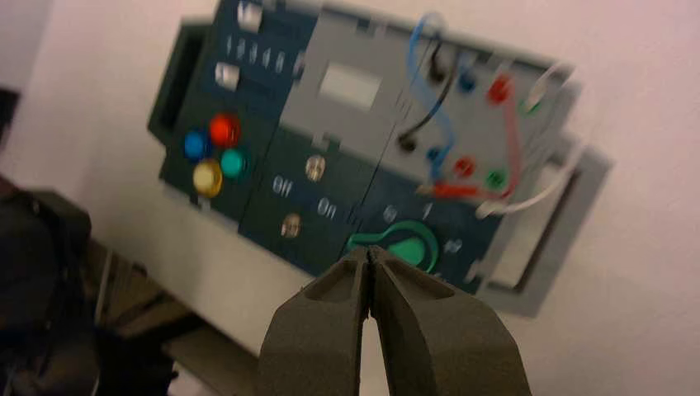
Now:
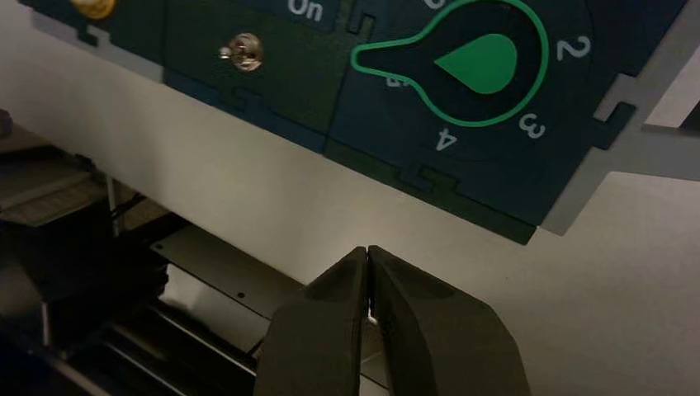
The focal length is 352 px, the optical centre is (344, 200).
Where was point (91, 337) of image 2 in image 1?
out of view
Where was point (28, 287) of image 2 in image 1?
[88, 364]
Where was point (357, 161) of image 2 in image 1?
hidden
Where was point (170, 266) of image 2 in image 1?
[176, 363]
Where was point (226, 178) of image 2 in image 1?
[251, 291]
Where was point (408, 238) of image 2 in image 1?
[379, 346]
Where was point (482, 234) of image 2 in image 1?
hidden
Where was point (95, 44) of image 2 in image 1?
[200, 206]
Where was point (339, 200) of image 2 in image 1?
hidden
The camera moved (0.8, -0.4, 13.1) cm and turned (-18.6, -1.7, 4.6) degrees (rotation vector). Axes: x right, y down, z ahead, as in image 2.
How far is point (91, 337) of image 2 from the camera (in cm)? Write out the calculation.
Same point in image 1: out of view, so can't triangulate
Depth by eye ≈ 33.6 cm
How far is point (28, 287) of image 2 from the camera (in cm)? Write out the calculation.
Same point in image 1: (88, 364)
Lens distortion: small
With the camera's turn undone = (88, 364) rotated by (18.6, 1.7, -4.6) degrees = (135, 254)
Parallax in x = 135 - 28 = 107 px
Pixels from centre = 135 - 344 = -209 px
Depth = (focal length · move right - pixels from centre · move ahead) / parallax = (352 · 0.8 - (-209) · 13.1) / 107 = (281.6 - (-2737.9)) / 107 = 3019.5 / 107 = 28.2 cm
